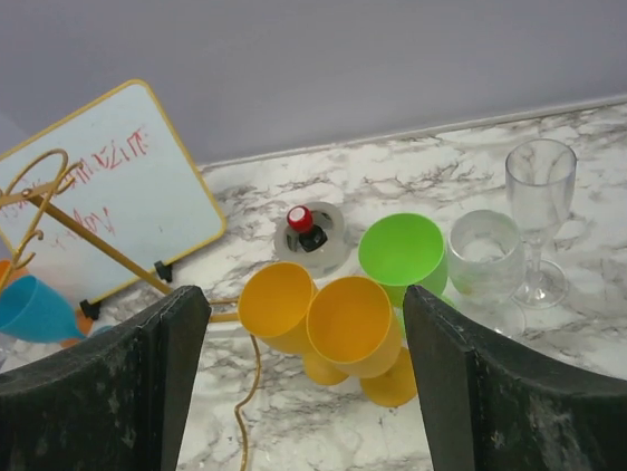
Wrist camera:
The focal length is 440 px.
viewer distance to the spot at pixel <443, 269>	0.40 m
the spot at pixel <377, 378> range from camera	0.51 m
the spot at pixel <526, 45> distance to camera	0.59 m
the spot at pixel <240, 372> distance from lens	0.59 m
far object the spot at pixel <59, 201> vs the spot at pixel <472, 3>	The spot at pixel <59, 201>
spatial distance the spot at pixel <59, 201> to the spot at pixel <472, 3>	0.69 m
